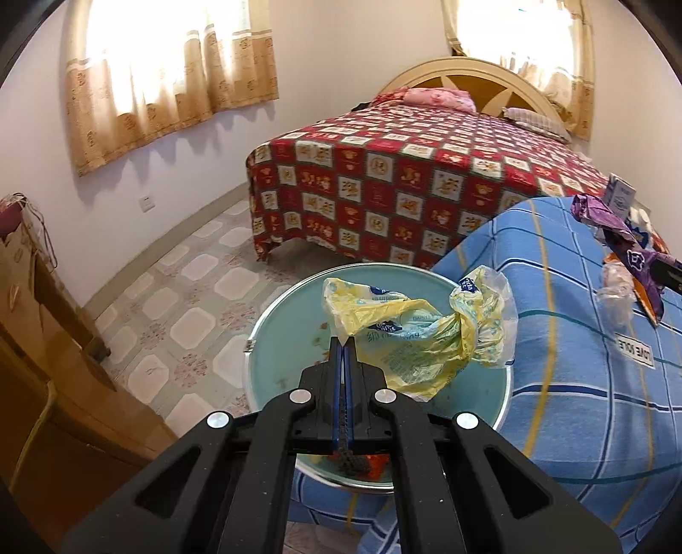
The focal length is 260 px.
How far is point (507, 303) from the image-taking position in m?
0.16

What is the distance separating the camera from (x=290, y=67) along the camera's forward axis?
1693 millimetres

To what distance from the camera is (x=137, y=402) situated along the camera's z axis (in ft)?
1.74

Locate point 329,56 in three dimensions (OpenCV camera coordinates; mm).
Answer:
(-125, -2355, 2018)

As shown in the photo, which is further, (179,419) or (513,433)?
(179,419)

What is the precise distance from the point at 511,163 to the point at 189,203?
1715mm

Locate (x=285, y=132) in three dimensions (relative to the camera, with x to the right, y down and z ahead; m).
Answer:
(-0.490, -1.301, 2.017)

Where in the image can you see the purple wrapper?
(631, 252)

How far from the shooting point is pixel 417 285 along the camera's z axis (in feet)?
0.91

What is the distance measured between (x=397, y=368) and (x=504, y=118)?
2642 mm

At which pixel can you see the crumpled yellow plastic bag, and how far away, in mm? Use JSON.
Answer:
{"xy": [409, 337], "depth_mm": 128}

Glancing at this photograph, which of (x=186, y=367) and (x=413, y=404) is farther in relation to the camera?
(x=186, y=367)

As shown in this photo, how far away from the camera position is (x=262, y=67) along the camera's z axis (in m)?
1.41

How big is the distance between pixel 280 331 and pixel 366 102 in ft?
9.15

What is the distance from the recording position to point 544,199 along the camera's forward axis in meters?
0.39

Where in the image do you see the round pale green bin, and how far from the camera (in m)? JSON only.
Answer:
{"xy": [273, 341], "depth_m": 0.241}

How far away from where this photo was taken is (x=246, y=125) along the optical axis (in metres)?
1.62

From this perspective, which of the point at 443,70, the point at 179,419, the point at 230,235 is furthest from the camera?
the point at 443,70

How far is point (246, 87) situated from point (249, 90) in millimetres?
34

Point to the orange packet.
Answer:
[644,299]

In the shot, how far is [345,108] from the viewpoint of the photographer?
241.1cm
